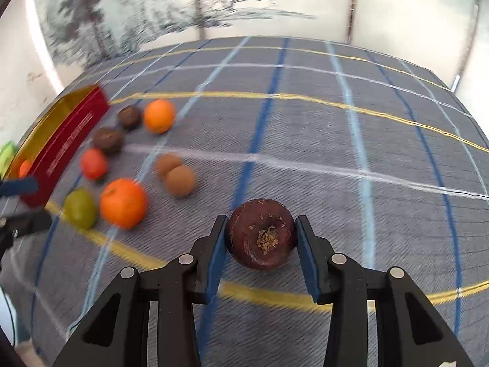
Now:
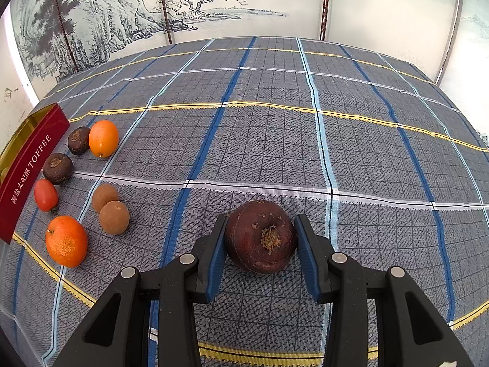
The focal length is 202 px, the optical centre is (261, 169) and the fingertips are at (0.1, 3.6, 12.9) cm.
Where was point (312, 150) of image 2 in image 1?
[348, 138]
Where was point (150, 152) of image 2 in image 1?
[207, 130]
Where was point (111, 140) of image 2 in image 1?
[169, 117]
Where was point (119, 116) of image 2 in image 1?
[167, 100]
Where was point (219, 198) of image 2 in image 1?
[279, 171]
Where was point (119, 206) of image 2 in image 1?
[188, 170]
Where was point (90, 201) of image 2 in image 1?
[149, 168]
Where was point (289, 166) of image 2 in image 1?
[331, 148]
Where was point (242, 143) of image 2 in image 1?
[290, 127]
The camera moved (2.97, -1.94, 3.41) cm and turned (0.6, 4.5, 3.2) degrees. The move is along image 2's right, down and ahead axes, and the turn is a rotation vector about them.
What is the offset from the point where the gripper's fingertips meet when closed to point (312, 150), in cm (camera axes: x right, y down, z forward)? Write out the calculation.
In image 1: (348, 138)
Lens distortion: too large to triangulate
Depth by eye ≈ 16.9 cm
Right of the camera = (x - centre x) * depth / focal length = (312 - 261) * 16.9 / 202 = 4.3 cm
Down from the camera = (y - centre y) * depth / focal length = (150 - 169) * 16.9 / 202 = -1.6 cm
Offset = (right, down, depth) - fingertips = (4.3, -1.6, 16.9) - (0.1, 3.6, 12.9) = (4.2, -5.2, 4.0) cm
Between the fingers? no
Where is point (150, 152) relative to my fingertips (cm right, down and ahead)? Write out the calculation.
In image 1: (207, 130)
Lens distortion: too large to triangulate
Depth by eye ≈ 17.2 cm
Right of the camera ≈ -10.6 cm
Down from the camera ≈ -1.6 cm
Offset = (right, down, depth) - fingertips = (-10.6, -1.6, 17.2) - (0.1, 3.6, 12.9) = (-10.7, -5.2, 4.3) cm
Between the fingers? no
